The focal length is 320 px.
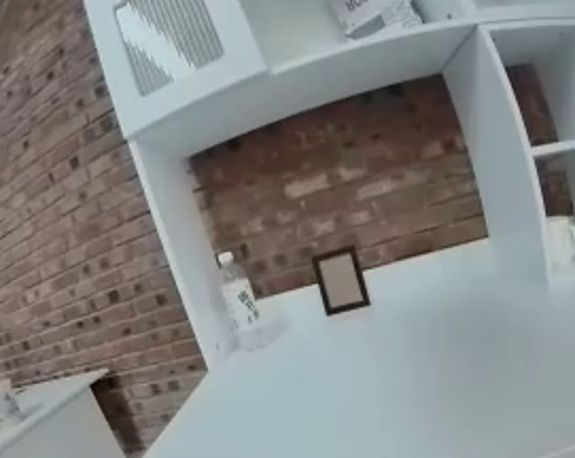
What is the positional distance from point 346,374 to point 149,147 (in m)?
0.596

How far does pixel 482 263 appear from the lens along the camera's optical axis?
2.458ft

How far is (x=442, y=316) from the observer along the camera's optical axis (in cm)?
55.4

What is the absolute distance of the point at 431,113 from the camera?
84.0 centimetres

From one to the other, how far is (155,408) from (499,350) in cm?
103.8

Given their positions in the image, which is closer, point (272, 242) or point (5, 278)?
point (272, 242)

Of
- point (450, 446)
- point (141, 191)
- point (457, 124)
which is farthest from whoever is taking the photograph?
point (141, 191)

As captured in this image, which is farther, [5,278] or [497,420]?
[5,278]

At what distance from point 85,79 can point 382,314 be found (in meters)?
1.127

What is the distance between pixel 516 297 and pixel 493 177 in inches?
10.75

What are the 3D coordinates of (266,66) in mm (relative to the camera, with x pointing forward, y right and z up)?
(563, -31, 287)

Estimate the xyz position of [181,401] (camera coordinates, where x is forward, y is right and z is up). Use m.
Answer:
(0.922, -0.351, -0.571)

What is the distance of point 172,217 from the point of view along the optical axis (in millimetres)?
663

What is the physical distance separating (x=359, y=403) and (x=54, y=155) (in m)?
1.167

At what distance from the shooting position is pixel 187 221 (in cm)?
73.9

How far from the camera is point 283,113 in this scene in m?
0.788

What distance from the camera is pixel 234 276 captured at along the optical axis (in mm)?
669

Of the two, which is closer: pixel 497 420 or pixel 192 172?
pixel 497 420

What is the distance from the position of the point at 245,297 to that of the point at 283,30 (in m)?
0.669

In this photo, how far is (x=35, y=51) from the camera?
947mm

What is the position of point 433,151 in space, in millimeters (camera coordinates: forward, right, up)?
(841, 382, 212)

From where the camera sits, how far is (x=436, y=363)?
396 millimetres

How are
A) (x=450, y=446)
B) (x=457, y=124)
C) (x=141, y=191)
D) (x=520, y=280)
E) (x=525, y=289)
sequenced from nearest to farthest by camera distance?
(x=450, y=446) < (x=525, y=289) < (x=520, y=280) < (x=457, y=124) < (x=141, y=191)
